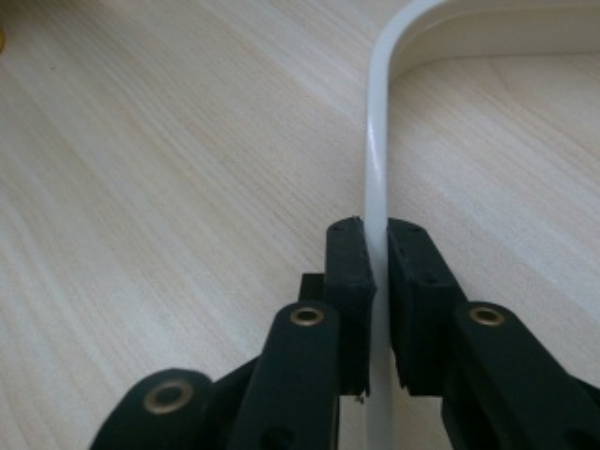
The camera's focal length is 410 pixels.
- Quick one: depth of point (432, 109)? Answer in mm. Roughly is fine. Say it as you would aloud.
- One hundred forty-nine millimetres.
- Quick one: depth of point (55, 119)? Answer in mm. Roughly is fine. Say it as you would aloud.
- One hundred seventy-three millimetres.
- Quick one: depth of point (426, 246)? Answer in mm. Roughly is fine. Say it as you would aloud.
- Eighty-six millimetres.
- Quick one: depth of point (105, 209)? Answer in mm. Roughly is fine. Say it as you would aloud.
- One hundred fifty-three millimetres.
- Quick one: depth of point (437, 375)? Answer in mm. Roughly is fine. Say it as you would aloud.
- Seventy-six millimetres.
